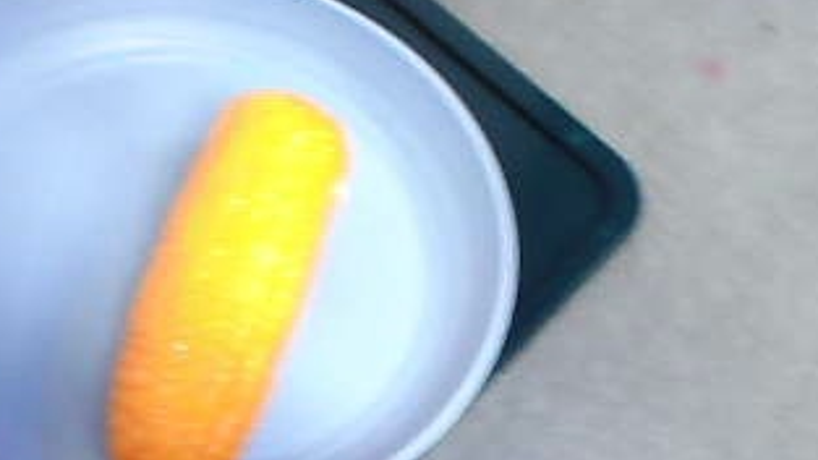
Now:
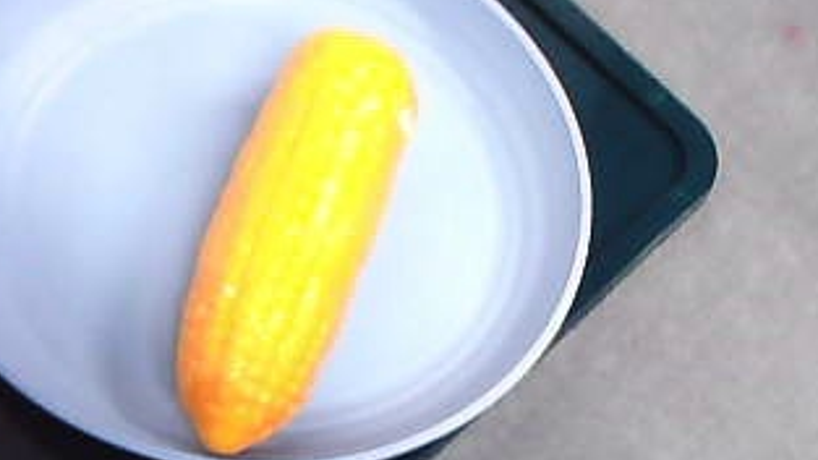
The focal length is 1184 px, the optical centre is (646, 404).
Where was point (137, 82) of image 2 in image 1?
[51, 145]
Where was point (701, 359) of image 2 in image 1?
[634, 396]
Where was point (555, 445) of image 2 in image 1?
out of view
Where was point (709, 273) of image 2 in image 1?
[639, 310]
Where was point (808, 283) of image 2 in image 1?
[739, 315]
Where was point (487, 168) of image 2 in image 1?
[411, 215]
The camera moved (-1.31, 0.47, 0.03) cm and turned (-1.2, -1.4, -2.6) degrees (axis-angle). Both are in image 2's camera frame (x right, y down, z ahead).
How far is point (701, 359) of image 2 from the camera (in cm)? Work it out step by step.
Same point in image 1: (634, 396)
Lens distortion: small
With the camera's turn undone = (634, 396) rotated by (1.2, 1.4, 2.6) degrees = (664, 371)
Disparity in x = 664 − 701 = -37 px
Pixels from centre = 664 − 646 = 18 px
Depth = (focal length × move right − pixels from centre × move ahead) / disparity = (1184 × (-1.31) − 18 × 0.03) / (-37) = (-1551.04 − 0.54) / (-37) = -1551.58 / (-37) = 41.9 cm
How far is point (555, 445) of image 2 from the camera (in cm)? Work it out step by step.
Same point in image 1: out of view, so can't triangulate
Depth ≈ 39.4 cm
